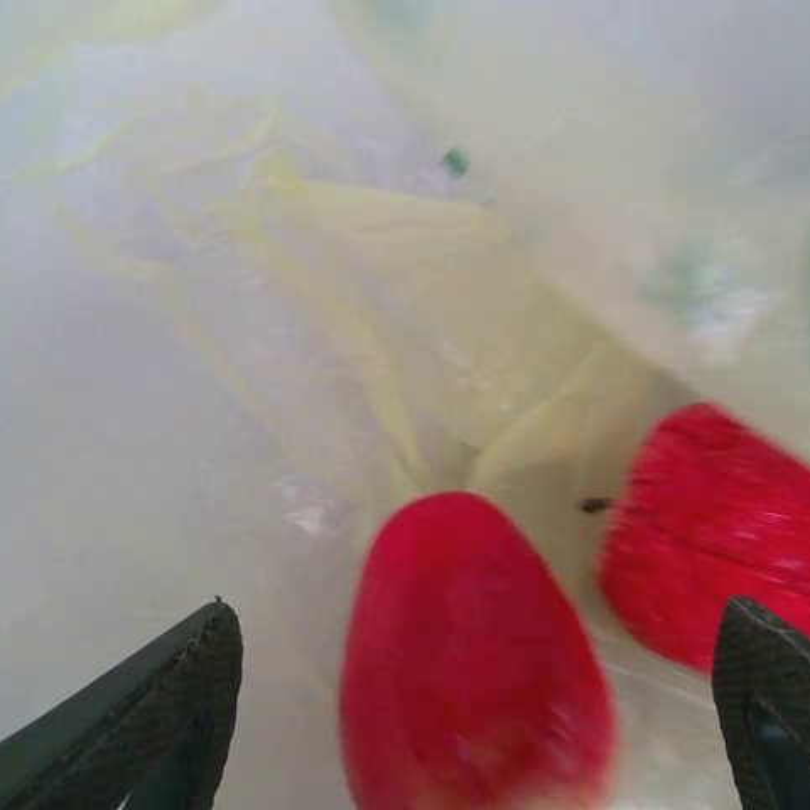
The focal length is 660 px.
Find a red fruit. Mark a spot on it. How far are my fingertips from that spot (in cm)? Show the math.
Where the fingertips would meet: at (478, 635), depth ~ 9.6 cm
Red fruit: at (719, 518), depth ~ 14.3 cm
Forward = object depth - fingertip depth = 14.3 - 9.6 = 4.7 cm
Right of the fingertips ~ 5.3 cm
Down from the fingertips ~ -0.9 cm
Distance = sqrt(forward**2 + right**2 + down**2) = sqrt(4.7**2 + 5.3**2 + (-0.9)**2) = 7.1 cm
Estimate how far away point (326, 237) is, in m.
0.264
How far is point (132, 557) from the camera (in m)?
0.192
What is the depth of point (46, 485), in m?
0.203
